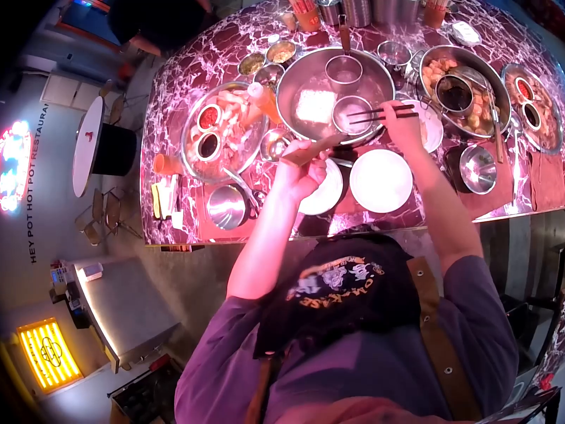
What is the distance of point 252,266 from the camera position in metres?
0.40

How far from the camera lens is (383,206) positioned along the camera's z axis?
1.771ft

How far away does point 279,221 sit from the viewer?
0.40 meters

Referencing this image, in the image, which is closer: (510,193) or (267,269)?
(267,269)

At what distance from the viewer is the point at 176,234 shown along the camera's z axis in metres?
0.91

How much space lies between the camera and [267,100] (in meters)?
0.57

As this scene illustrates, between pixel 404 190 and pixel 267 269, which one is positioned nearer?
pixel 267 269

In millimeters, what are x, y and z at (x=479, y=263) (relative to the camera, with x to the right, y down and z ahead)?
(315, 84, 233)

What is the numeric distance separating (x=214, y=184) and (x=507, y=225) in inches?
74.35

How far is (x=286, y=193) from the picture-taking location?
1.290ft

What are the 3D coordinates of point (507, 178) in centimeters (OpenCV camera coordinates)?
(76.6, -12.3, 43.3)

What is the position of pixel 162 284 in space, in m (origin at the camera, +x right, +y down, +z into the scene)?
(-1.404, 0.815, 2.119)

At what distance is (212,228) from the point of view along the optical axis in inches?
31.94

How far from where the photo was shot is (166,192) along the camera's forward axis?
85.9 centimetres

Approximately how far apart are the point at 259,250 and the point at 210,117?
2.260 feet

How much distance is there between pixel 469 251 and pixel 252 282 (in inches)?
16.12

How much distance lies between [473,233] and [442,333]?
0.765ft

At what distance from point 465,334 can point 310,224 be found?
0.56 m

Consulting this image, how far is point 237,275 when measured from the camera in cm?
40.7

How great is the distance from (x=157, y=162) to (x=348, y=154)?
0.76 meters
